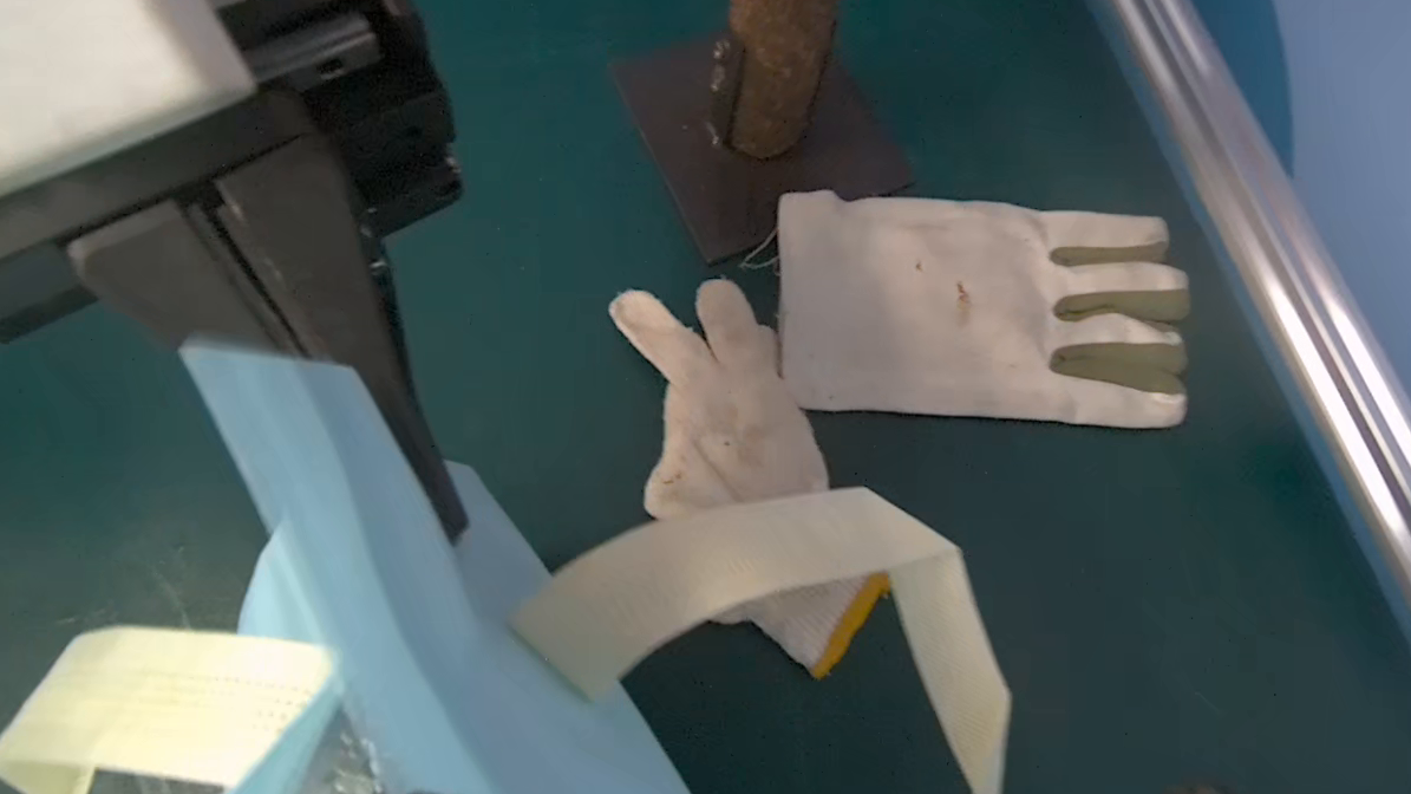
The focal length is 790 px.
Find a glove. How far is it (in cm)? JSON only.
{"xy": [948, 305], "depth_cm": 45.9}
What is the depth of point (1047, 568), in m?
0.42
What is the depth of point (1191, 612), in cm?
42.8
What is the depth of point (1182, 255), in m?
0.52
